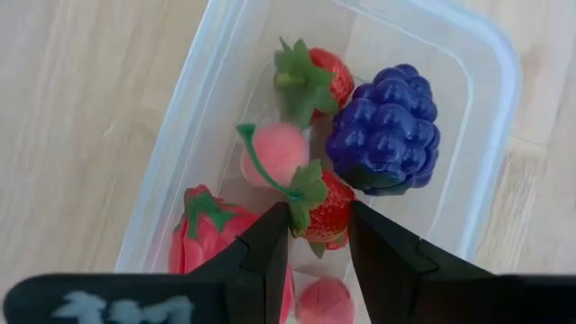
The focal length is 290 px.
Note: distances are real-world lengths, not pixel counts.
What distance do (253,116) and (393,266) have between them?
0.105m

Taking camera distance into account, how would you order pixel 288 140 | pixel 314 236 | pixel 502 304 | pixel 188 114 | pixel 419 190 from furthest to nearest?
pixel 419 190, pixel 188 114, pixel 288 140, pixel 314 236, pixel 502 304

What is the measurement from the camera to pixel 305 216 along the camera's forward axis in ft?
0.307

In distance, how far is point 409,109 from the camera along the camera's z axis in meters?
0.121

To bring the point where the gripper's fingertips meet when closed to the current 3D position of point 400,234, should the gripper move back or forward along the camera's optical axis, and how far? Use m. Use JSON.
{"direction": "back", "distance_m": 0.033}

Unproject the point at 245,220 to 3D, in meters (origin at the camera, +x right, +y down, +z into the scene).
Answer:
(-0.018, 0.022, 0.116)

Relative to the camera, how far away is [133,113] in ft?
0.462

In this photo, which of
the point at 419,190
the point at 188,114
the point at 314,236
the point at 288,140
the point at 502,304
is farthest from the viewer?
the point at 419,190

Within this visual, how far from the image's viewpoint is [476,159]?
17.4 cm

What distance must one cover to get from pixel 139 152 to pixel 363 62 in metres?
0.126

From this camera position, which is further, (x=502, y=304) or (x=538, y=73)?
(x=538, y=73)

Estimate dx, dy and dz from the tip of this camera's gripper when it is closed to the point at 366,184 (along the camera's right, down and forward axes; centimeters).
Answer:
(2.2, -1.0, 1.3)

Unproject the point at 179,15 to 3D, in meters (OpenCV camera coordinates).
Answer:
(-0.054, -0.074, 0.144)

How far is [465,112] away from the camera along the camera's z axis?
172 millimetres

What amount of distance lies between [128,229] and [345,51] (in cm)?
14.5

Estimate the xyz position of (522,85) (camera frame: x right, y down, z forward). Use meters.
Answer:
(0.144, -0.049, 0.178)

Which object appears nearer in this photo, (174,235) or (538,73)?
(174,235)

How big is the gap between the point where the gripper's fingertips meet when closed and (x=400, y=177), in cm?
3.7

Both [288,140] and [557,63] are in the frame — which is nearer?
[288,140]

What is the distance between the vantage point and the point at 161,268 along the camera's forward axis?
14.4 centimetres

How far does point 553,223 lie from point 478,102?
0.305 ft

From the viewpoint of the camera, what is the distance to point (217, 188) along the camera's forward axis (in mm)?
148

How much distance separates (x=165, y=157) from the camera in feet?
0.472

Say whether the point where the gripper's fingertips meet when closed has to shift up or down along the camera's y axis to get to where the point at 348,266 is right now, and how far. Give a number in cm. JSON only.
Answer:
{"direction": "down", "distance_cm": 3.6}

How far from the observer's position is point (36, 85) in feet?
0.438

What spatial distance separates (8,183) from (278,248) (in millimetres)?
140
